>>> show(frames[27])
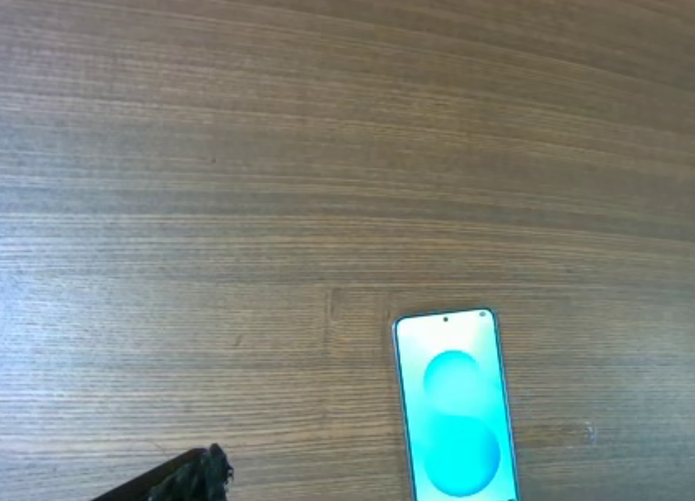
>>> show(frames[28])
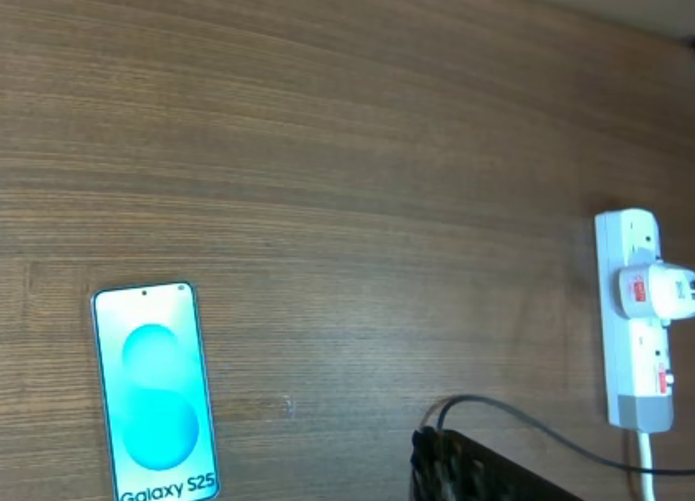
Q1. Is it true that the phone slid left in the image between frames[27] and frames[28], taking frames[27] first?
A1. yes

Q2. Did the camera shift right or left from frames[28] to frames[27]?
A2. left

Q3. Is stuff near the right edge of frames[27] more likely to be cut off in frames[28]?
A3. no

